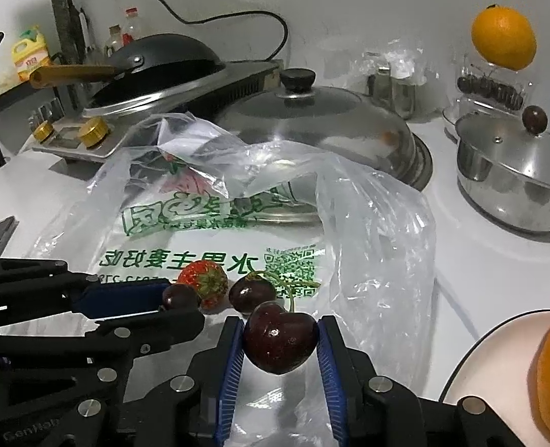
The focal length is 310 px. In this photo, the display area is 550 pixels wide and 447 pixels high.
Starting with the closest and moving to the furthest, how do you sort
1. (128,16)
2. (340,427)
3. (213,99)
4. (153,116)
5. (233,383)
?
(340,427) → (233,383) → (153,116) → (213,99) → (128,16)

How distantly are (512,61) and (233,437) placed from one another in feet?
1.567

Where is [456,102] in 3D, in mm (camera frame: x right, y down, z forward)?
(271, -187, 392)

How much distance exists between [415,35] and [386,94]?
0.515 ft

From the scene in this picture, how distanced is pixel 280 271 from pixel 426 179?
202mm

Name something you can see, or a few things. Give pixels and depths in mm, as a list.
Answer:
- lidded steel saucepan [523, 174]: 195 mm
- big domed pot lid [315, 123]: 313 mm
- black wok [162, 57]: 493 mm
- white plate [508, 368]: 129 mm

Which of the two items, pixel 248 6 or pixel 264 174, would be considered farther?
pixel 248 6

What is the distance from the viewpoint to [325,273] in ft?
0.718

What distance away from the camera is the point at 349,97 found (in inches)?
14.08

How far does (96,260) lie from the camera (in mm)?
261

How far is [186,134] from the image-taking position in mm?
274

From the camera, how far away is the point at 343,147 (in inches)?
11.85

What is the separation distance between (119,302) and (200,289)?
0.058 metres

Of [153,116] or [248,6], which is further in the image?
[248,6]

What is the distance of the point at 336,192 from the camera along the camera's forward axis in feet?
0.544

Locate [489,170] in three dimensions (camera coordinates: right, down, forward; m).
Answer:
(0.189, -0.050, 0.229)

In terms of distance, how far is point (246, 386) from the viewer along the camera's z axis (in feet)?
0.528

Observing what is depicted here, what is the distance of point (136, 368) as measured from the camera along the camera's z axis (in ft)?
0.565
